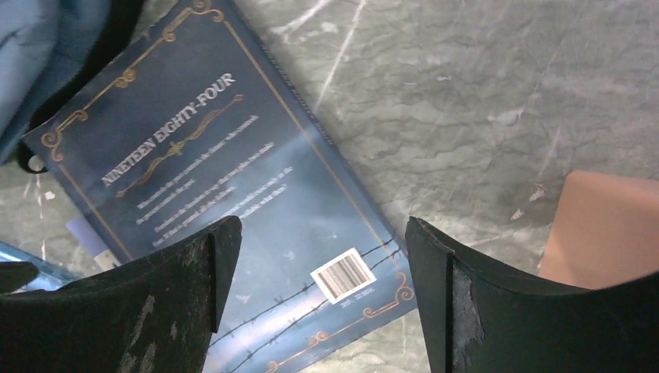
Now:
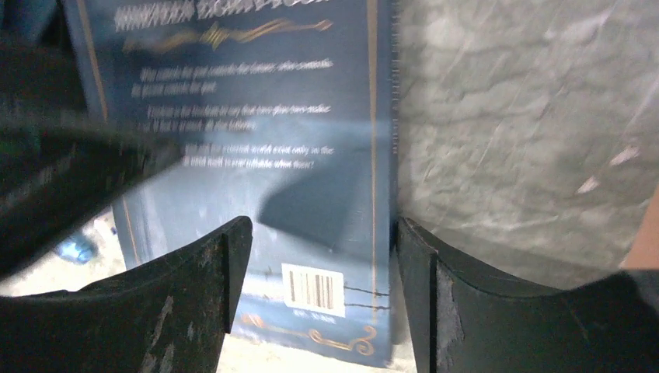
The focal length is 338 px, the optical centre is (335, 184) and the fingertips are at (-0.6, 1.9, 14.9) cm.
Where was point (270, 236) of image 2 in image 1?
[289, 257]
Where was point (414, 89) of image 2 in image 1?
[402, 148]
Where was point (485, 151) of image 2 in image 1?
[451, 192]
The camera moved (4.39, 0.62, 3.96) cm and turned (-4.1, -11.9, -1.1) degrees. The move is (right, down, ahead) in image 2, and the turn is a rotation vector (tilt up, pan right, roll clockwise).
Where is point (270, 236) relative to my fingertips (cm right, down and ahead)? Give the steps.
In image 1: (289, 257)
Lens distortion: small
With the camera's turn undone = (289, 257) rotated by (4.1, 11.9, 1.1) degrees = (359, 231)
Disparity in x = 359 - 270 = 89 px
Pixels from centre = 359 - 335 = 24 px
Depth = (focal length * move right - pixels from centre * move ahead) / disparity = (338 * 4.39 - 24 * 3.96) / 89 = (1483.82 - 95.04) / 89 = 1388.78 / 89 = 15.6 cm
Right of the camera = (x - centre x) * depth / focal length = (270 - 335) * 15.6 / 338 = -3.0 cm
Down from the camera = (y - centre y) * depth / focal length = (236 - 184) * 15.6 / 338 = 2.4 cm
From the fingertips = (right, down, depth) - fingertips = (-3.0, 2.4, 15.6) - (-0.6, 1.9, 14.9) = (-2.4, 0.5, 0.7) cm
Between the fingers? maybe
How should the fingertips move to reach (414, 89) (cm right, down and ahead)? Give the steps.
In image 1: (402, 148)
Lens distortion: small
With the camera's turn undone = (402, 148) rotated by (4.1, 11.9, 1.1) degrees = (481, 122)
Disparity in x = 481 - 414 = 67 px
Pixels from centre = 481 - 335 = 146 px
Depth = (focal length * move right - pixels from centre * move ahead) / disparity = (338 * 4.39 - 146 * 3.96) / 67 = (1483.82 - 578.16) / 67 = 905.66 / 67 = 13.5 cm
Right of the camera = (x - centre x) * depth / focal length = (414 - 335) * 13.5 / 338 = 3.2 cm
Down from the camera = (y - centre y) * depth / focal length = (89 - 184) * 13.5 / 338 = -3.8 cm
From the fingertips = (right, down, depth) - fingertips = (3.2, -3.8, 13.5) - (-0.6, 1.9, 14.9) = (3.8, -5.7, -1.4) cm
Between the fingers? no
